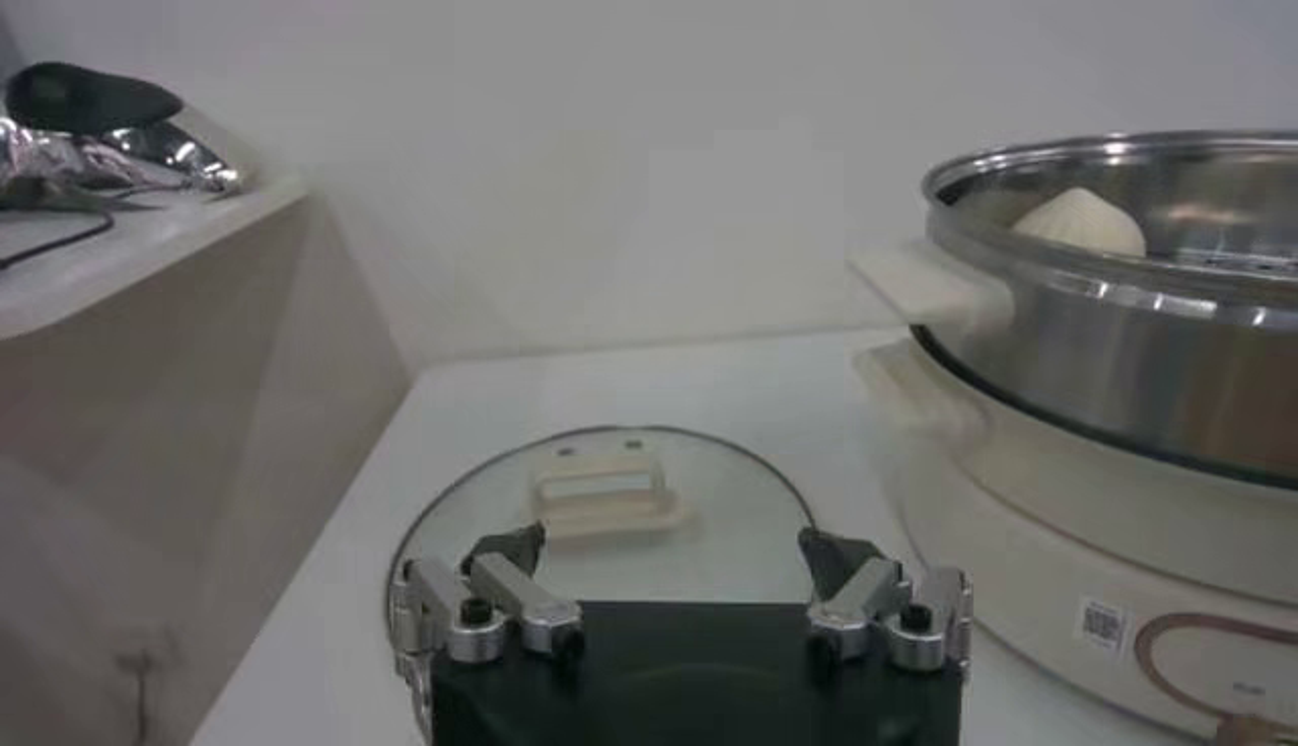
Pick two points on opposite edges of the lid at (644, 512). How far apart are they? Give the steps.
Real size: about 27.3 cm
Opposite edges: (427, 509), (811, 516)
Size in the image = sqrt((811 - 427)^2 + (516 - 509)^2) = 384 px
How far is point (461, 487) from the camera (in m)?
0.505
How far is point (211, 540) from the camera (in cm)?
82.1
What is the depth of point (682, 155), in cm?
62.1
